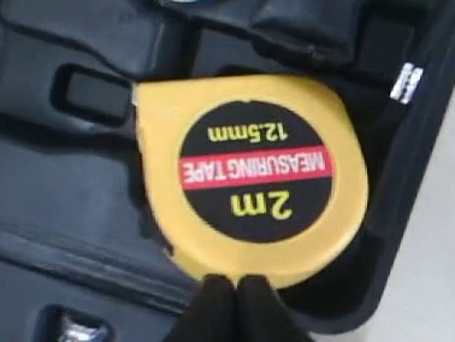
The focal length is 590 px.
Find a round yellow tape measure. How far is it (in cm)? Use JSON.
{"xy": [254, 163], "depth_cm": 15.8}
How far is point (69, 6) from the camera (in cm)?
17.2
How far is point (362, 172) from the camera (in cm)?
15.7
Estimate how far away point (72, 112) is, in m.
0.20
